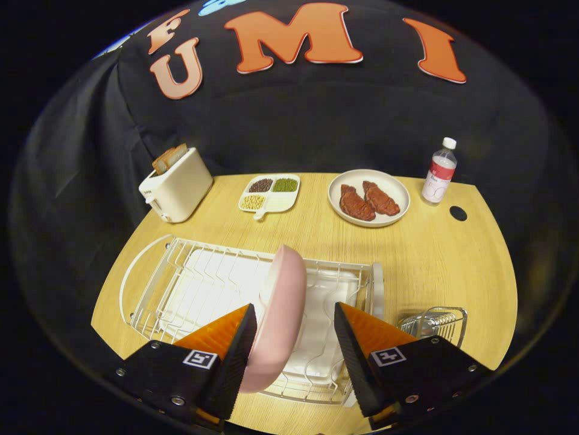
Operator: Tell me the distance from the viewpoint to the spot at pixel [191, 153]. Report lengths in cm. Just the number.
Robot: 49.4
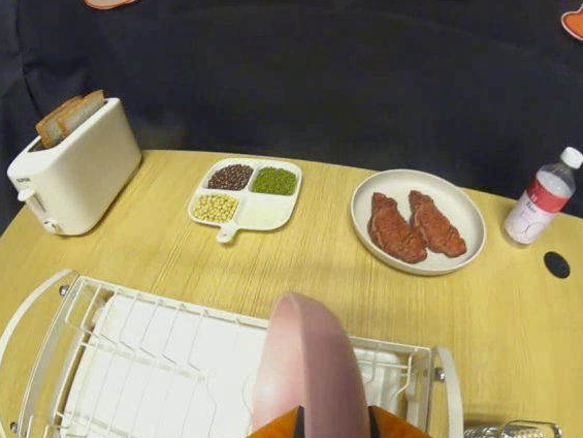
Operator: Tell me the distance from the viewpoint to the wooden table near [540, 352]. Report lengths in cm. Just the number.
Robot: 29.4
